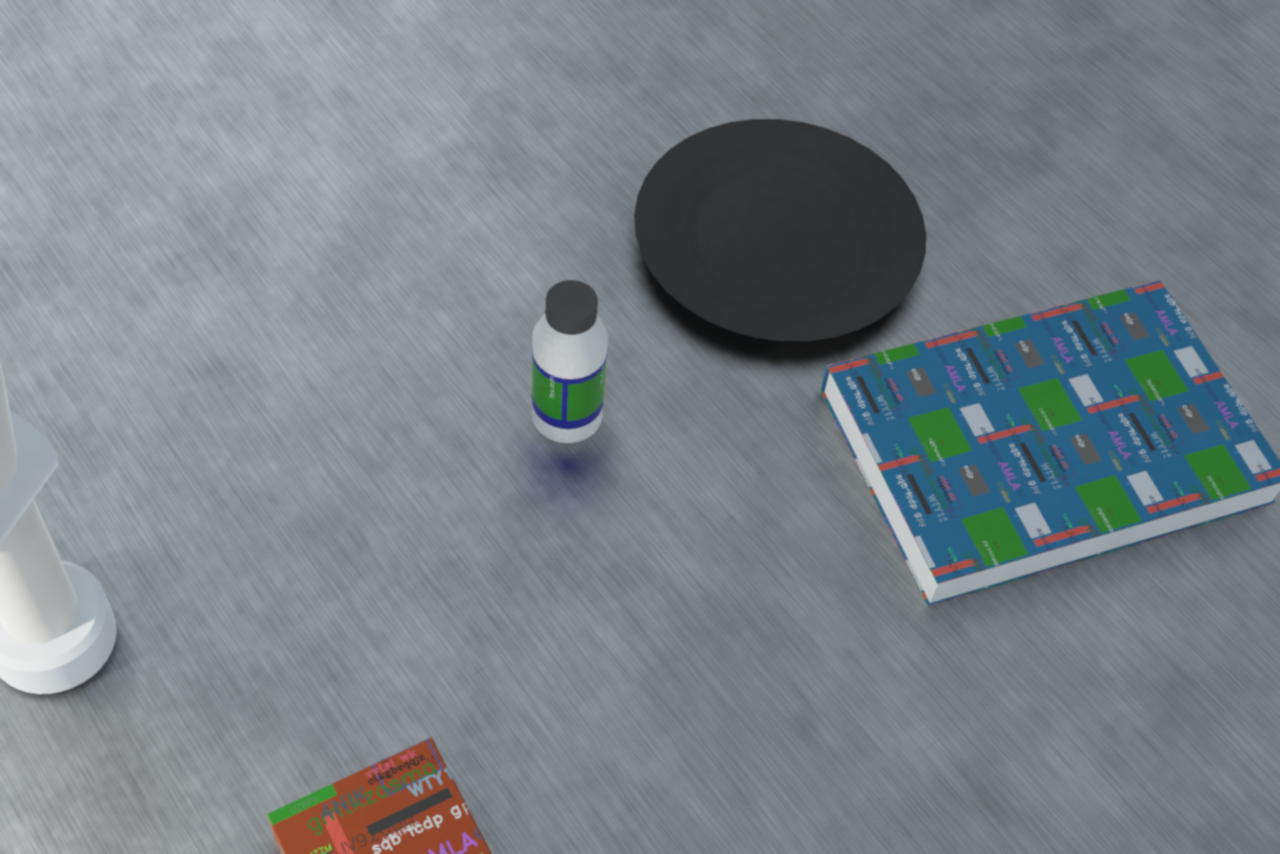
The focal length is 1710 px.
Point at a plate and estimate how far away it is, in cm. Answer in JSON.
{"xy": [780, 230], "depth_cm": 115.9}
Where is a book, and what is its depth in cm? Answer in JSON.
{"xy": [1048, 439], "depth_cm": 104.4}
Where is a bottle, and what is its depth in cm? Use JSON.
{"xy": [569, 364], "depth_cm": 99.0}
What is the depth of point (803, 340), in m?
1.093
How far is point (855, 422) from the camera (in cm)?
104.4
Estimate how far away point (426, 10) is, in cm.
126.7
